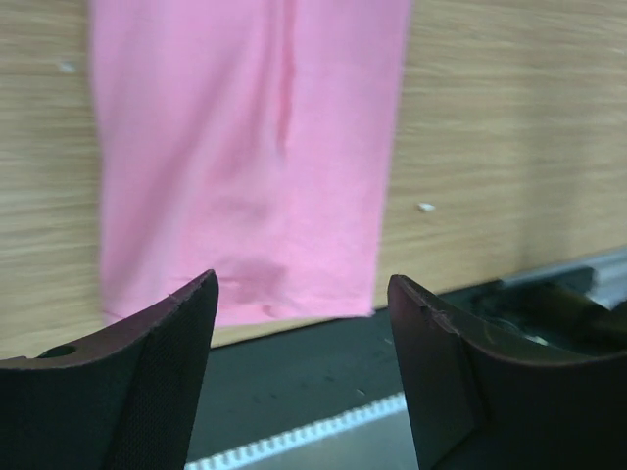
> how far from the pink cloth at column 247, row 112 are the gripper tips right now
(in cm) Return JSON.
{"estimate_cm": 17.6}
